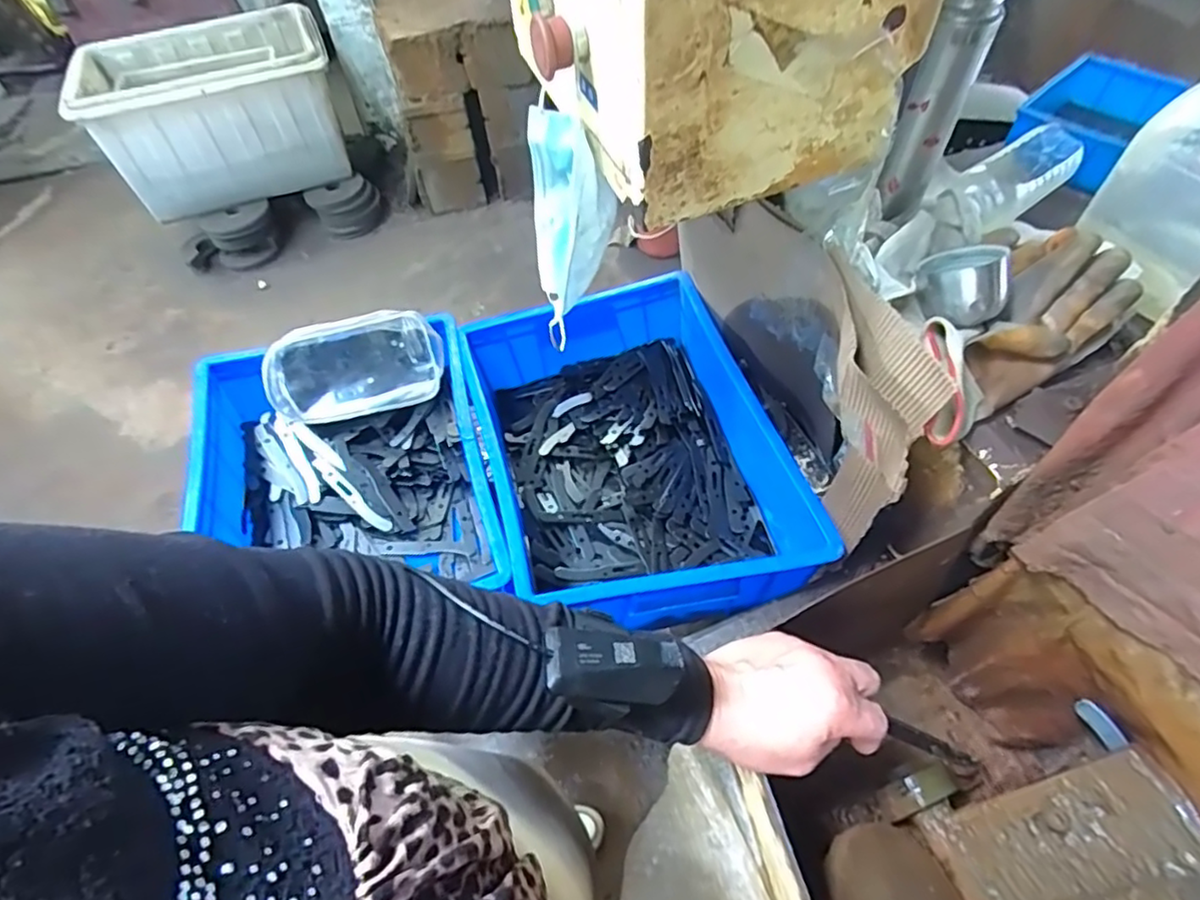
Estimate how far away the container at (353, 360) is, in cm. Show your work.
Opposite edges: (264, 385), (444, 348)
Real size ≈ 22.6 cm
Size in pixels = √((444 − 264)² + (385 − 348)²) = 184 px
Focal length ≈ 630 px
Depth = focal length × real size ÷ size in pixels = 630 × 22.6 ÷ 184 = 77.4 cm
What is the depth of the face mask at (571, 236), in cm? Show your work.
Opposite edges: (542, 89), (562, 351)
Real size ≈ 22.1 cm
Size in pixels = √((562 − 542)² + (351 − 89)²) = 263 px
Depth = focal length × real size ÷ size in pixels = 630 × 22.1 ÷ 263 = 52.9 cm
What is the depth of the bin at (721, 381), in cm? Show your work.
Opposite edges: (612, 289), (695, 619)
Real size ≈ 39.2 cm
Size in pixels = √((695 − 612)² + (619 − 289)²) = 340 px
Depth = focal length × real size ÷ size in pixels = 630 × 39.2 ÷ 340 = 72.6 cm
